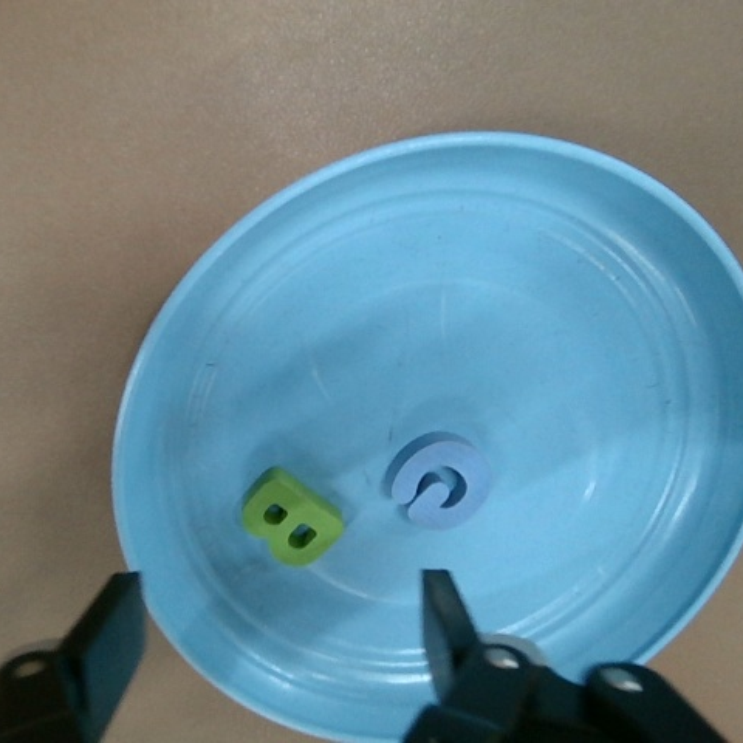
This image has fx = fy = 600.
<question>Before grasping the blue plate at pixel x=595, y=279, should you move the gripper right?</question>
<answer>Yes.</answer>
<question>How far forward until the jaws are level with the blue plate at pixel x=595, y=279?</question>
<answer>Approximately 2.5 cm.</answer>
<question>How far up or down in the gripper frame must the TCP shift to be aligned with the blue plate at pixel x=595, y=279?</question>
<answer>8.6 cm up.</answer>
